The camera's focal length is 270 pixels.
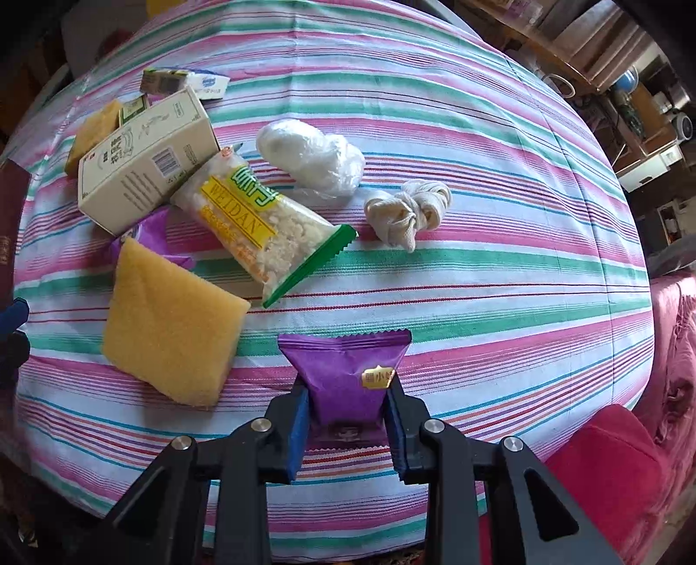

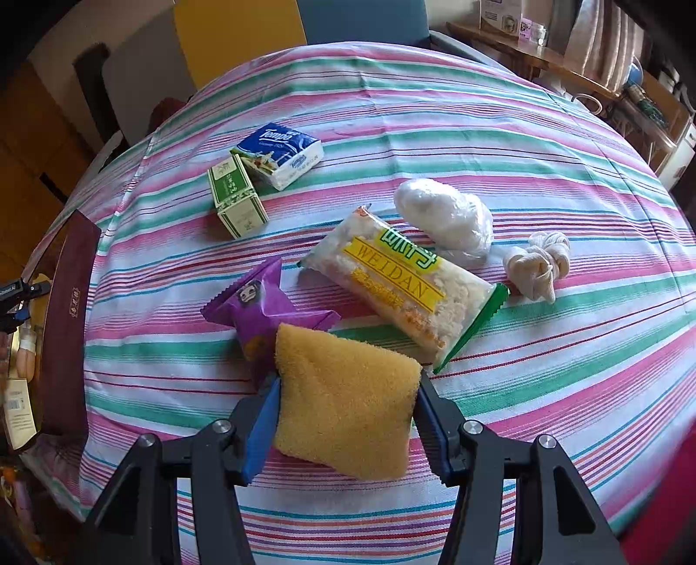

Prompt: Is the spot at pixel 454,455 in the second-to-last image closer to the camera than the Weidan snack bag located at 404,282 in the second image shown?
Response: yes

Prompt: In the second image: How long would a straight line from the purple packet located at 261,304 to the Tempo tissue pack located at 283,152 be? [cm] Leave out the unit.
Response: 13.7

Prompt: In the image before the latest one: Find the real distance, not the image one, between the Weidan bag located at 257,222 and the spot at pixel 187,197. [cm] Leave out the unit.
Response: 5.4

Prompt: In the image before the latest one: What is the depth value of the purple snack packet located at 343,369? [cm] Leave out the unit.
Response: 10.1

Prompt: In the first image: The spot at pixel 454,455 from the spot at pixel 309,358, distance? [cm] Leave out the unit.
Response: 6.5

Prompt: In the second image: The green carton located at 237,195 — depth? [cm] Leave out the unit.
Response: 16.6

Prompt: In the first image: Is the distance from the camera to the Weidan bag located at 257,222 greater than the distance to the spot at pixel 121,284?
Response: yes

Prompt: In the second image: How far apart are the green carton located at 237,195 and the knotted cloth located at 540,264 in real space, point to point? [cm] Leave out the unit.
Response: 20.1

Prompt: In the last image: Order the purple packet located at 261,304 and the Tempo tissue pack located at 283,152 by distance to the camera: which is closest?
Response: purple packet

